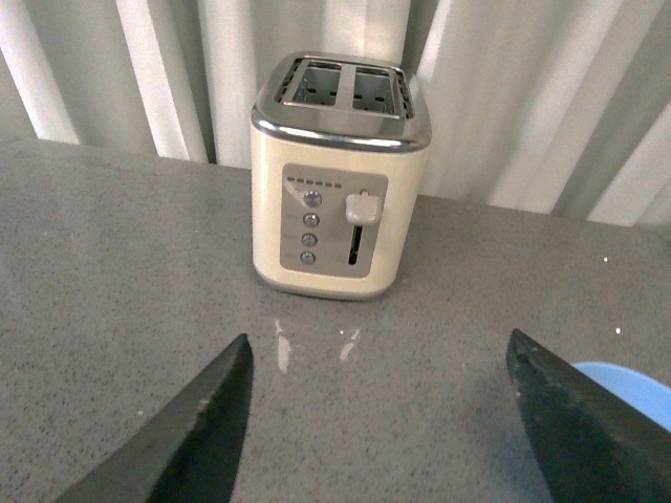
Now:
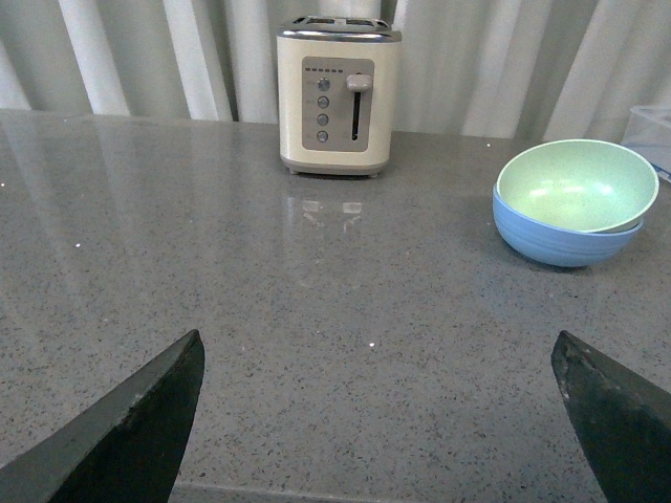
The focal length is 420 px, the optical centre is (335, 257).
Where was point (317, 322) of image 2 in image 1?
out of view
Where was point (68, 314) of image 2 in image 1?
out of view
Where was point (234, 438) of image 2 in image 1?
out of view
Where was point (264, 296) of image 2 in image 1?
out of view
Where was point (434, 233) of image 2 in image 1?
[449, 433]
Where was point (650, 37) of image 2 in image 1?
out of view
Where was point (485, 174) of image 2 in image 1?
[519, 292]
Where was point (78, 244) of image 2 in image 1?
out of view
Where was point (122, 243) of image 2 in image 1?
out of view
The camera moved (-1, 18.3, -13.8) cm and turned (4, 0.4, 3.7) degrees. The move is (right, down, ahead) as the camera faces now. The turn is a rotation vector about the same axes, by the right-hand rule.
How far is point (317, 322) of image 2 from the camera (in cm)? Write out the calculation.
In image 1: out of view, so can't triangulate
Depth ≈ 32.7 cm
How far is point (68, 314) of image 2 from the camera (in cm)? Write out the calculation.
In image 1: out of view, so can't triangulate
Depth ≈ 32.4 cm
